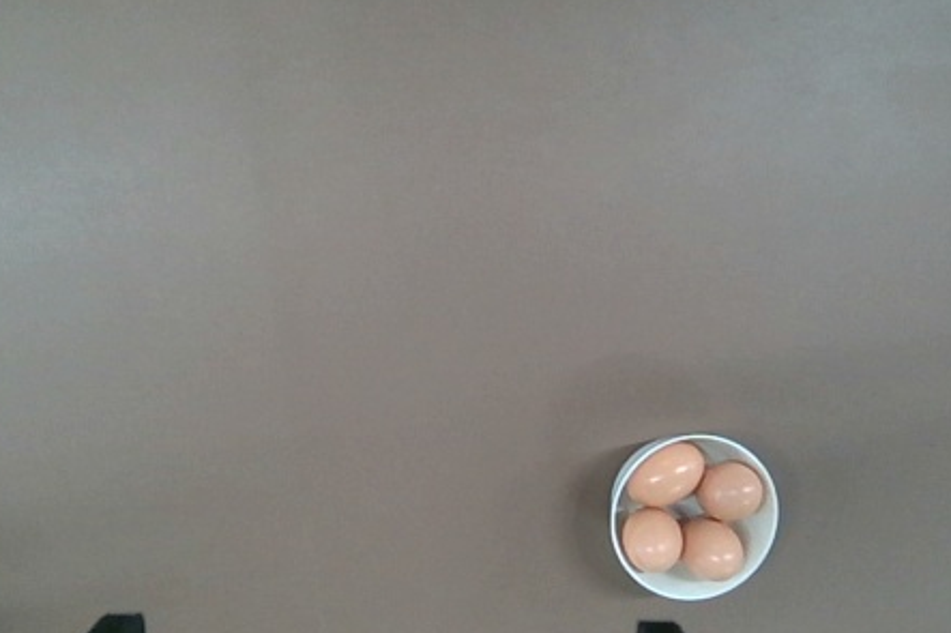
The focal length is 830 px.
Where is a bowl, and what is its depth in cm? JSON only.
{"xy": [756, 531], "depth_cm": 58.5}
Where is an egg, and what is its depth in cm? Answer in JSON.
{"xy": [666, 477], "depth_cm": 57.5}
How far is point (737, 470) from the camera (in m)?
0.579
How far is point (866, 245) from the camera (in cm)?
60.6
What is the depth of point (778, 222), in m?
0.601
